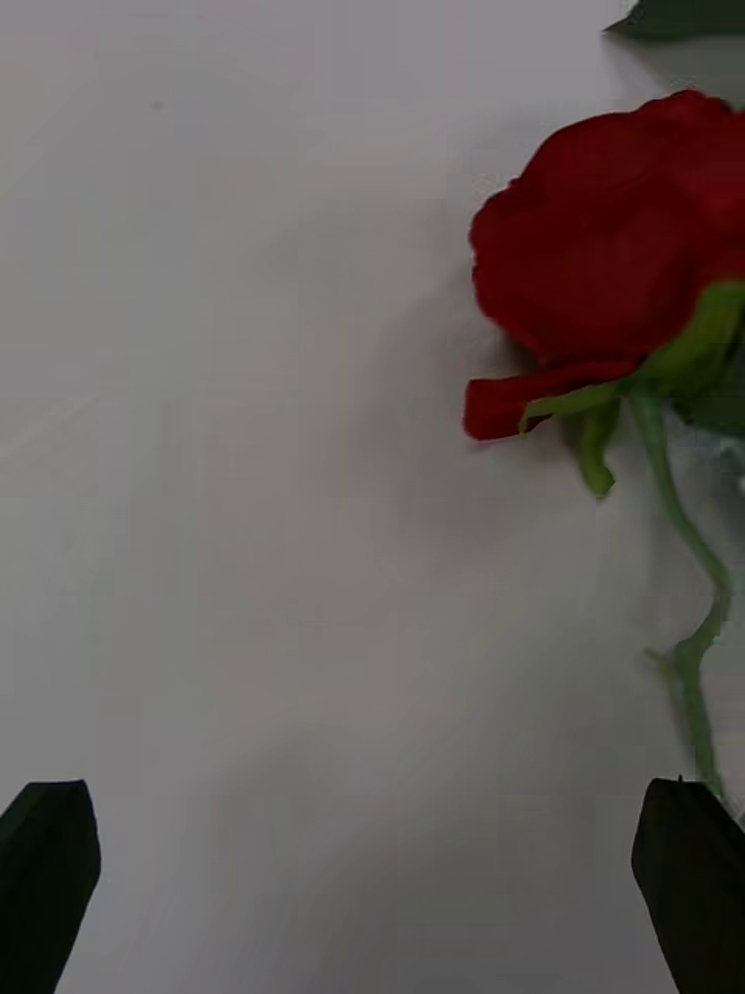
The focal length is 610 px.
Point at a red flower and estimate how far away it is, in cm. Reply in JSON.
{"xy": [604, 246], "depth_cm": 14.5}
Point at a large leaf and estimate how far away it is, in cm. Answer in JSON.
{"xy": [647, 19], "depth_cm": 21.4}
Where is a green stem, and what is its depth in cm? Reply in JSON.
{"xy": [686, 660], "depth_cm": 19.7}
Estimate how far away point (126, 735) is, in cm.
16.5
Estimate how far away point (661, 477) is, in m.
0.201
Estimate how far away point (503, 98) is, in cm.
20.8
